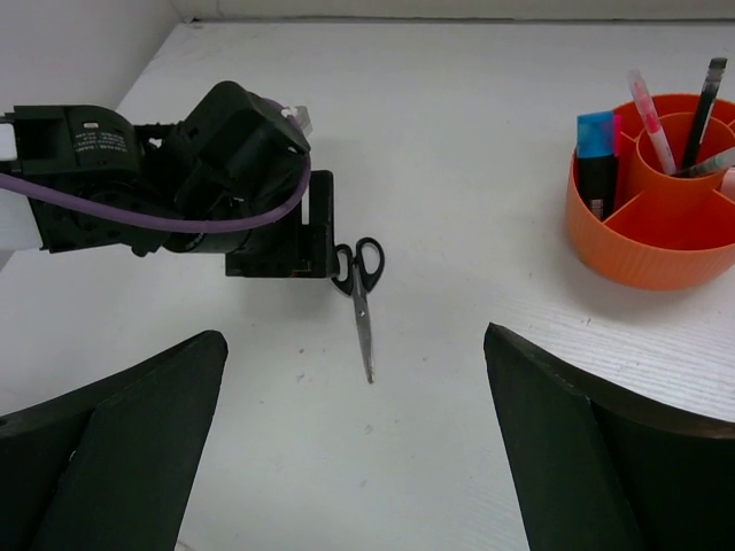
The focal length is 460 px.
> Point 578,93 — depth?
Roughly 51.1 centimeters
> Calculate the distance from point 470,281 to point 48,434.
Roughly 40.9 centimeters
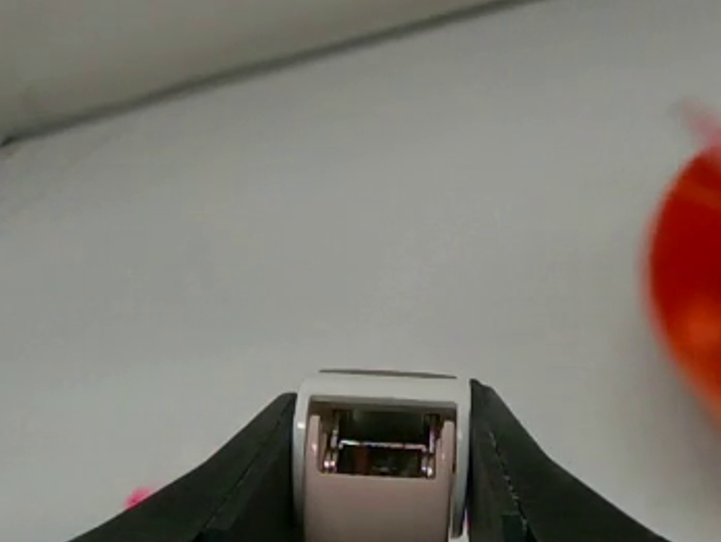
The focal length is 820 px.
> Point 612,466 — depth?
Roughly 38.1 centimeters
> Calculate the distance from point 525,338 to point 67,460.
Roughly 34.7 centimeters
